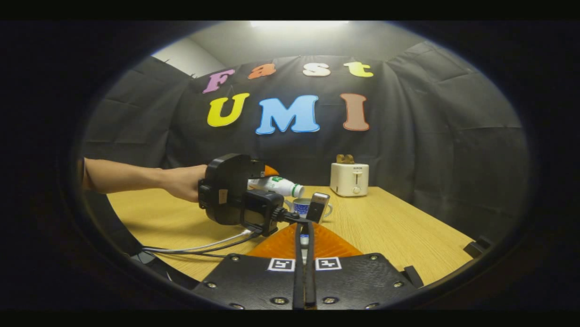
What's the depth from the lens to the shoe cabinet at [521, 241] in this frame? Not in the image.
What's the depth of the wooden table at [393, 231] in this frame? ~8.5 in.
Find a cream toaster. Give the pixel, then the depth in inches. [349, 179], 21.6 in
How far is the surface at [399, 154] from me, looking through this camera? ~26.1 in.
